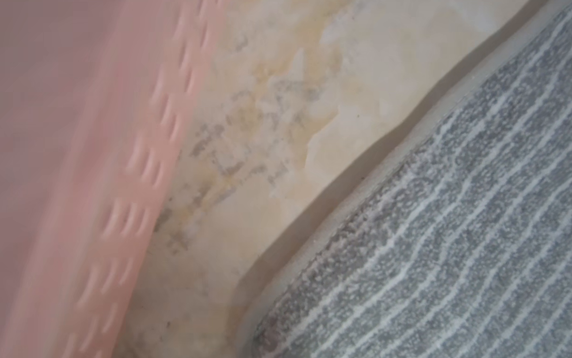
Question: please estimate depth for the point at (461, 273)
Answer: 13.3 centimeters

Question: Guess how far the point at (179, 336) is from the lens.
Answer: 10.6 centimeters

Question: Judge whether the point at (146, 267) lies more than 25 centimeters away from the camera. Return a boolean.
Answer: False

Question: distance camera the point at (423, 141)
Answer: 13.6 centimeters

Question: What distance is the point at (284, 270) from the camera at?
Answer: 11.8 centimeters

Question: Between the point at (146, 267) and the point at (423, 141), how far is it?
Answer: 11.8 centimeters

